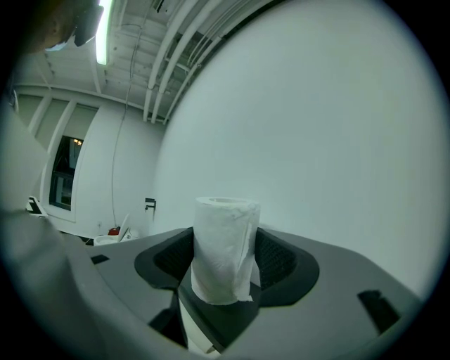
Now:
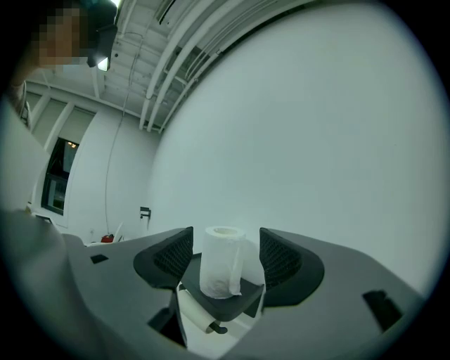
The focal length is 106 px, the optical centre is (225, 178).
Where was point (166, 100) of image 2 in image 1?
[169, 90]
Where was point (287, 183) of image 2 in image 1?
[323, 153]
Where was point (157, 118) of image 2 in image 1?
[161, 109]
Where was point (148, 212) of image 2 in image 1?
[153, 203]
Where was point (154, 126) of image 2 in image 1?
[158, 117]
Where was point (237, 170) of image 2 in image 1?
[250, 144]
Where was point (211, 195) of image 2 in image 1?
[218, 178]
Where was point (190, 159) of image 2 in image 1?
[193, 142]
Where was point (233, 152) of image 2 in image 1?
[244, 124]
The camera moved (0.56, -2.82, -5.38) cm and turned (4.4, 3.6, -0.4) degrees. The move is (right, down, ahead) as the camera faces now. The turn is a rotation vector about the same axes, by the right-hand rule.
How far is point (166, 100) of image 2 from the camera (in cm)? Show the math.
In image 1: (169, 90)
Lens distortion: too large to triangulate
Estimated depth ≈ 134.8 cm
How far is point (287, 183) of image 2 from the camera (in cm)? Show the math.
In image 1: (323, 153)
Lens distortion: too large to triangulate
Estimated depth ≈ 15.5 cm
